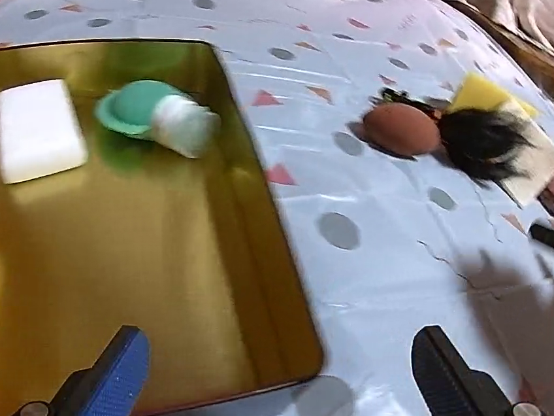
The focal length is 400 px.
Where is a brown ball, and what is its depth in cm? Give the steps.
Position in the image: (400, 129)
Edges: (401, 103), (401, 156)
Size in pixels = 156 − 103 = 53 px
Physical size ≈ 4.9 cm
Depth = focal length × physical size ÷ size in pixels = 400 × 4.9 ÷ 53 = 37.0 cm
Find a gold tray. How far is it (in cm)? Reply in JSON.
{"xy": [160, 241], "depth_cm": 23.0}
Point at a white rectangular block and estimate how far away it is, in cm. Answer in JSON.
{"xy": [40, 141], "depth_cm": 22.6}
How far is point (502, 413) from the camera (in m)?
0.070
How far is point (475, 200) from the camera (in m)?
0.365
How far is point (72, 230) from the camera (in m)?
0.218
